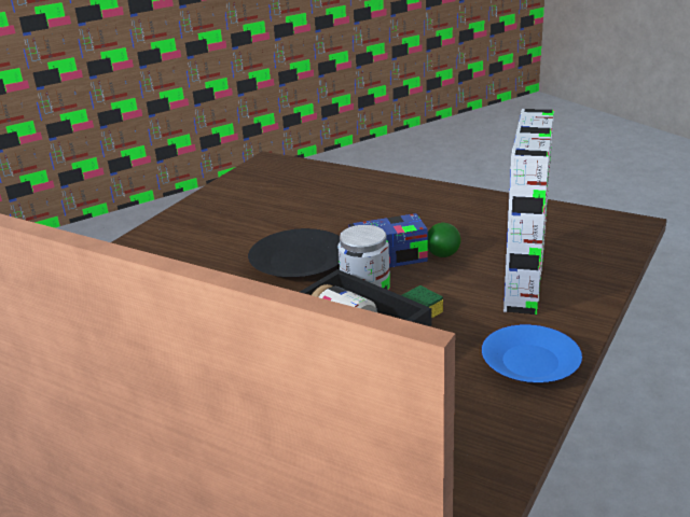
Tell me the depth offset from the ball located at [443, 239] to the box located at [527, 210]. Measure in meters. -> -0.24 metres
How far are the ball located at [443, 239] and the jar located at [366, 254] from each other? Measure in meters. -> 0.20 metres
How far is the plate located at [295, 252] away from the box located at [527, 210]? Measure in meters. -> 0.50 metres
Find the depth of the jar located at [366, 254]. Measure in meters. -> 1.37 metres
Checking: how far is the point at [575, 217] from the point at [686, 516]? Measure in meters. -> 0.99 metres
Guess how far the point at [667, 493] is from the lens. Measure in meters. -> 2.19 metres
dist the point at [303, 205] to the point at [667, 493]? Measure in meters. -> 1.30 metres
